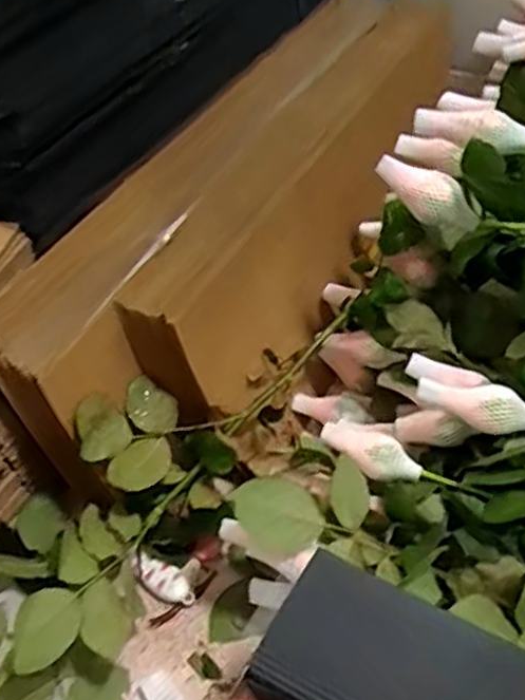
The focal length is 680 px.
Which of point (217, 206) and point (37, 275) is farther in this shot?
point (217, 206)

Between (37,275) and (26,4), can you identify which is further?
(37,275)

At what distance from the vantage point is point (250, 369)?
0.604 metres

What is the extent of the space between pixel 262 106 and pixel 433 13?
0.252 metres

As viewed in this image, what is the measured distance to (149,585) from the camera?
56.5cm

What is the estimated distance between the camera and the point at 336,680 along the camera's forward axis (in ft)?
1.155

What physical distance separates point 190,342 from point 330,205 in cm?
23.6

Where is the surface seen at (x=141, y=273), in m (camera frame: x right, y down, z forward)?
(-0.095, -0.059, 0.530)

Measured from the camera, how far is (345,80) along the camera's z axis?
70.1cm

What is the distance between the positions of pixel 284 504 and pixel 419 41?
1.762ft

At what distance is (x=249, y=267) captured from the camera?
22.09 inches

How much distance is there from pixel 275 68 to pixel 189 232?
245 millimetres

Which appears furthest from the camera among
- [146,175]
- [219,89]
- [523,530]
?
[219,89]

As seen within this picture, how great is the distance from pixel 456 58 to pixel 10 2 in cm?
66.5

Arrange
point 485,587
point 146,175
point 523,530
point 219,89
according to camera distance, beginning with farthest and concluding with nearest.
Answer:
point 219,89 > point 146,175 > point 523,530 > point 485,587

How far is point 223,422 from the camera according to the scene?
559 millimetres

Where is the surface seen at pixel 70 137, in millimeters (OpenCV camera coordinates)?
(-141, -156, 498)

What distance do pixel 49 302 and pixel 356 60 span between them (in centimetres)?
42.9

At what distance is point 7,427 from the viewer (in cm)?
54.9

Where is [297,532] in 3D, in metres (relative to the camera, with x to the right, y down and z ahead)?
(0.024, 0.124, 0.460)

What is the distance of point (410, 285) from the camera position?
1.935 ft

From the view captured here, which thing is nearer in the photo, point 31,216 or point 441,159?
point 31,216

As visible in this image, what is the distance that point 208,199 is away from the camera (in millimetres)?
573
